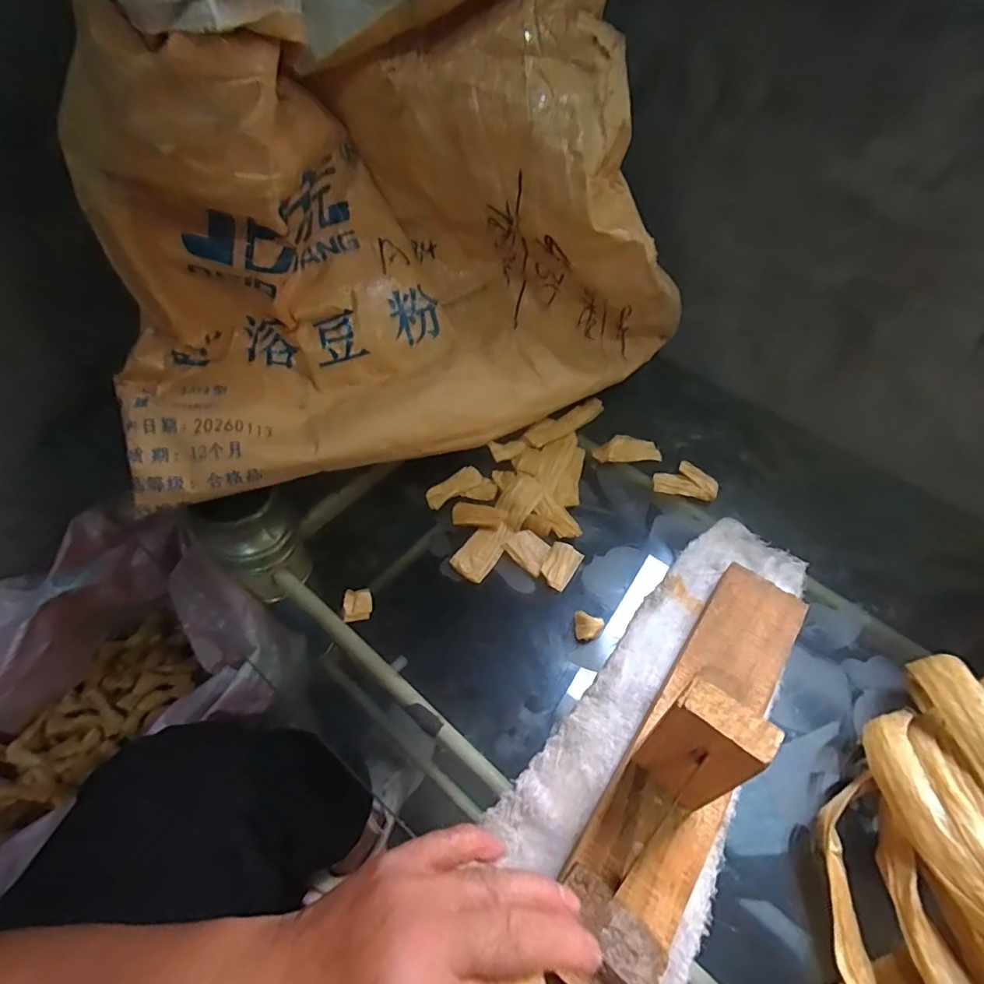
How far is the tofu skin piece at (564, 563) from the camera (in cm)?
41.8
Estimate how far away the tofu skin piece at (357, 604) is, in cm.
39.0
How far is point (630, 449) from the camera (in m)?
0.488
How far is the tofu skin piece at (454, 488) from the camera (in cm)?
45.6
